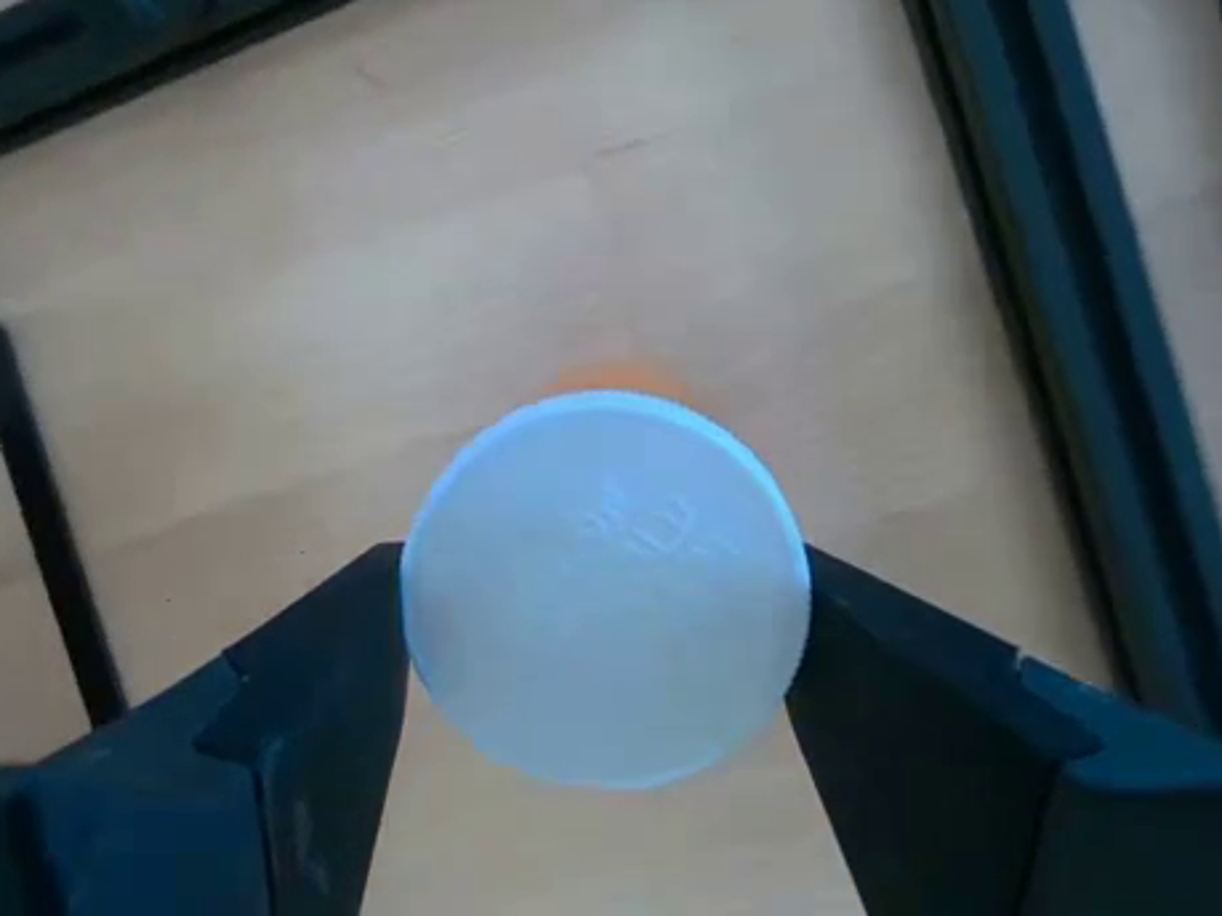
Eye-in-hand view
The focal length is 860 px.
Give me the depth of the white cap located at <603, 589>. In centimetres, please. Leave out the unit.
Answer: 9.2
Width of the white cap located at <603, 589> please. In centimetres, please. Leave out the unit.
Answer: 4.4
